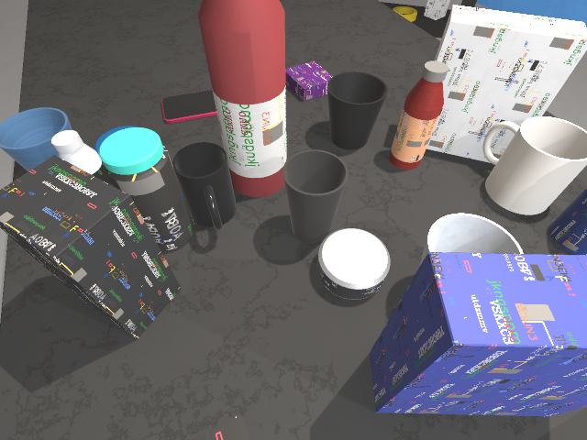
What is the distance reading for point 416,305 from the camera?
0.226 meters

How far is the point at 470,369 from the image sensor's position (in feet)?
0.681

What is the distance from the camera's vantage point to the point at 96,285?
288mm

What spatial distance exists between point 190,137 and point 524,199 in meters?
0.521

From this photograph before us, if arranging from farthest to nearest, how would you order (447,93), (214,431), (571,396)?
(447,93), (214,431), (571,396)

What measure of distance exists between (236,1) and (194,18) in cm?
69.3

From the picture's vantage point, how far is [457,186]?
1.704ft

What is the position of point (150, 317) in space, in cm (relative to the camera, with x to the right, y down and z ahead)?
(-15.9, 10.9, 37.9)

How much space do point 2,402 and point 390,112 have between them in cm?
67.5

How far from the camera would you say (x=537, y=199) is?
460mm

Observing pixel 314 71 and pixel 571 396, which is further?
pixel 314 71

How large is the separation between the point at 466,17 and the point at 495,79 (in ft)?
0.292

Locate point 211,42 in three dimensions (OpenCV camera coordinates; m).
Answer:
(-0.082, -0.177, 0.339)

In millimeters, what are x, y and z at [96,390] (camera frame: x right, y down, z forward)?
(-197, 172, 342)

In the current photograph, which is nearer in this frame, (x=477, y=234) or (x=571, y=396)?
(x=571, y=396)

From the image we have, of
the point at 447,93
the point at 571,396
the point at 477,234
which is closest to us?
the point at 571,396

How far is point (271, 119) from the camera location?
40.7 centimetres

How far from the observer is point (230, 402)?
33.6 cm

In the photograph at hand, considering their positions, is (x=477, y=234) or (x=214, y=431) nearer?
(x=214, y=431)

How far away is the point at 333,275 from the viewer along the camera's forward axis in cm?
38.4

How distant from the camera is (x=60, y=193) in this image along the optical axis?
27.9 cm

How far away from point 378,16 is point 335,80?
51.5cm

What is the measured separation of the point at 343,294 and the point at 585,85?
8.003ft
